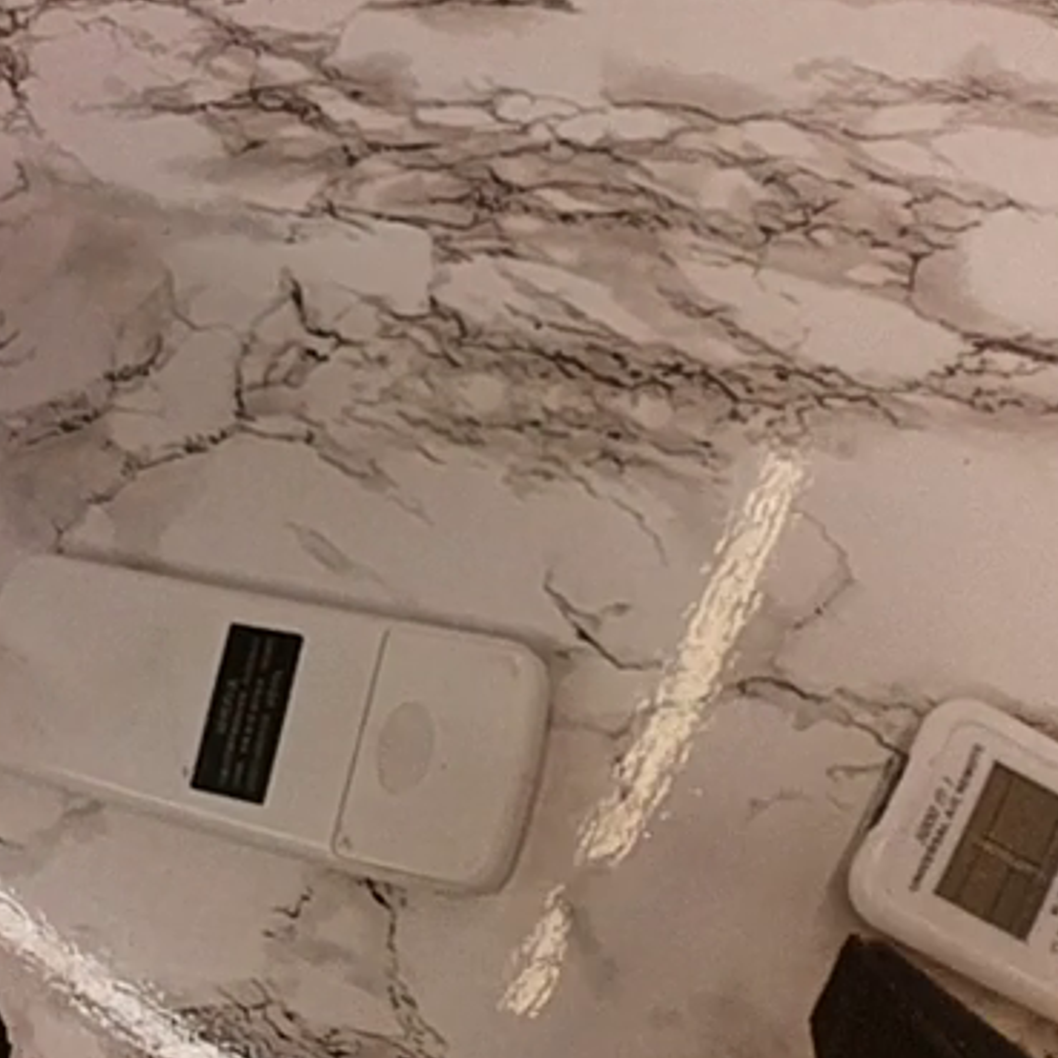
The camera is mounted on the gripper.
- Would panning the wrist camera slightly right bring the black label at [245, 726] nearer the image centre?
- no
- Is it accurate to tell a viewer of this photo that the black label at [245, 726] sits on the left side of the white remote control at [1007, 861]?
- yes
